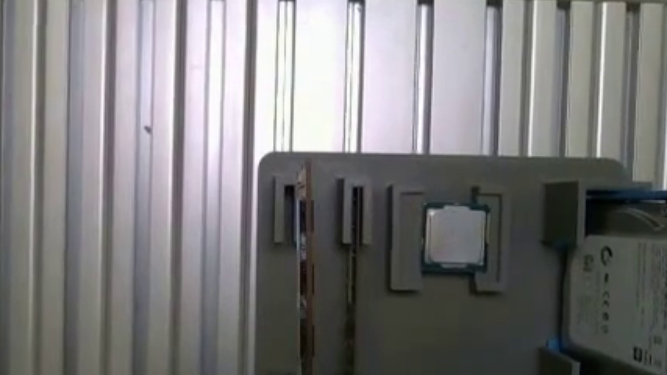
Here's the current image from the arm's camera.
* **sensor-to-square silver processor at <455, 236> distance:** 33.3 centimeters
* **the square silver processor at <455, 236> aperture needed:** 3.4 centimeters
